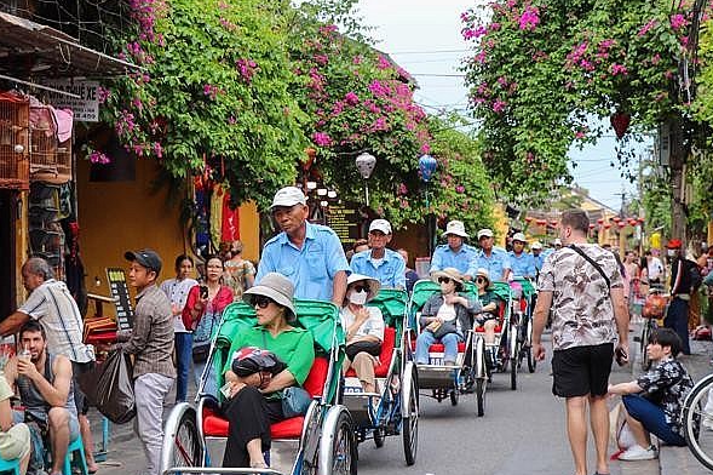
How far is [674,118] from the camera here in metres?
22.1

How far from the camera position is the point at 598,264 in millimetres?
9454

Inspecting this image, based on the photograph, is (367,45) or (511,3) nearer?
(511,3)

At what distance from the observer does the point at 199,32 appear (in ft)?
52.6

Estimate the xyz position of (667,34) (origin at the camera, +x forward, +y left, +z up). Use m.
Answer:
(20.94, -5.11, 3.33)

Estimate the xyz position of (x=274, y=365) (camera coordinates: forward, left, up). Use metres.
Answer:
(7.61, 0.50, -0.77)

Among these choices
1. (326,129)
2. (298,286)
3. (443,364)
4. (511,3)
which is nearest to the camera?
(298,286)

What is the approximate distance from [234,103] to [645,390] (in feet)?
24.8

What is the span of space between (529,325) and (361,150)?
8.27 metres

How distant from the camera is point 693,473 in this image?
9.97m

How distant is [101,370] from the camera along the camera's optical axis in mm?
9694

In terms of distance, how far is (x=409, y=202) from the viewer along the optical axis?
32.1 m

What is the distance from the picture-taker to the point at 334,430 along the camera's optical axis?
23.5 ft

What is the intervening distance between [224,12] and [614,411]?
25.6 ft

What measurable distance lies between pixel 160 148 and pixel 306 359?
818cm

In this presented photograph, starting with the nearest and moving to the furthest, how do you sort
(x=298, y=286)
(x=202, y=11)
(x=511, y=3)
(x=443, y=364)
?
(x=298, y=286) < (x=443, y=364) < (x=202, y=11) < (x=511, y=3)

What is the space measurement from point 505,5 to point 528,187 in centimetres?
337

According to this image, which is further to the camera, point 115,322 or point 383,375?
point 115,322

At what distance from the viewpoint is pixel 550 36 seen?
2249 cm

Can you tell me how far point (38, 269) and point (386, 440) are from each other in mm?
4222

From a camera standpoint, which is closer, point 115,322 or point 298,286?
point 298,286

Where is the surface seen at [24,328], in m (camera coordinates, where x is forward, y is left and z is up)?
(9.80, 2.60, -0.72)

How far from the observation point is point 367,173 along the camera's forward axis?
88.7 feet
